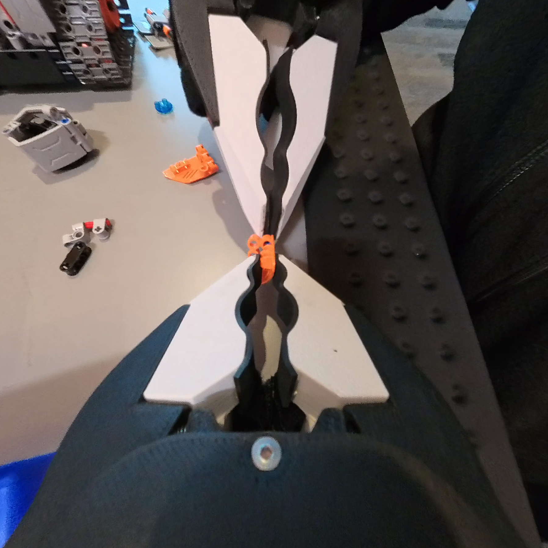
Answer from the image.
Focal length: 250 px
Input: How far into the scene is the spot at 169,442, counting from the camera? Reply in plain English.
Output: The distance between the lens and the spot at 169,442 is 0.05 m.
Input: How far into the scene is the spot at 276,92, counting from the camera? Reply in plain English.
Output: The distance between the lens and the spot at 276,92 is 0.14 m.
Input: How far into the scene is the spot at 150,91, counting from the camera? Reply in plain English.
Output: The distance between the lens and the spot at 150,91 is 0.25 m.
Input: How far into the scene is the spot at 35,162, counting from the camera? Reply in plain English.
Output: The distance between the lens and the spot at 35,162 is 0.18 m.
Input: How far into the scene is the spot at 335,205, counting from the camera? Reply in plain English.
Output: The distance between the lens and the spot at 335,205 is 0.18 m.
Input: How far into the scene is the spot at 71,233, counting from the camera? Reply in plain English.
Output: The distance between the lens and the spot at 71,233 is 0.18 m.
